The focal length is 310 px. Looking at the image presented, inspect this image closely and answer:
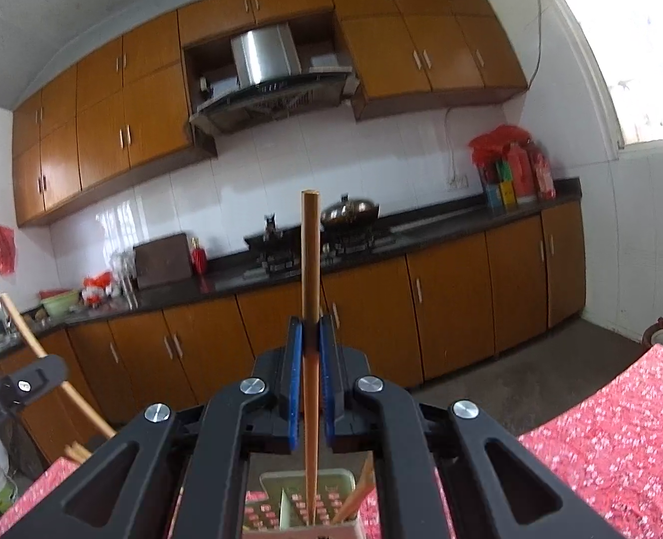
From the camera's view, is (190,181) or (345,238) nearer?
(345,238)

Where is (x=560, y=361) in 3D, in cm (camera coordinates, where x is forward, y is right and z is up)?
(118.9, 116.5, -48.7)

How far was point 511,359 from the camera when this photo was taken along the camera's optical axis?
1.390 m

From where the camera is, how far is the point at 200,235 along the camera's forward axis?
1742mm

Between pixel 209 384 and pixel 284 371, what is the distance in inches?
57.14

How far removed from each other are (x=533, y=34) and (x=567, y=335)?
1.729 m

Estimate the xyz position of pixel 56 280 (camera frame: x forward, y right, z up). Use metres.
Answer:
(1.684, -2.121, -0.136)

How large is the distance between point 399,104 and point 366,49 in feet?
1.156

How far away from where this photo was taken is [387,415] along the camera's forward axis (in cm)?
6.7

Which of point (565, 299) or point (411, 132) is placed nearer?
point (565, 299)

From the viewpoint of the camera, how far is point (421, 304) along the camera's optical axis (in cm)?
131.6

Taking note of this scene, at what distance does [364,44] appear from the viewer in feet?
4.191

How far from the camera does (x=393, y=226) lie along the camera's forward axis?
1.778 m

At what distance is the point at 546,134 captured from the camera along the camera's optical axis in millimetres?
1390

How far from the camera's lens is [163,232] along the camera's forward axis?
1727 mm

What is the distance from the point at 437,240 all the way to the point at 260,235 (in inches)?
31.14

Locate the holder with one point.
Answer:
(300, 516)

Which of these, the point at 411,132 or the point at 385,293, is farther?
the point at 411,132
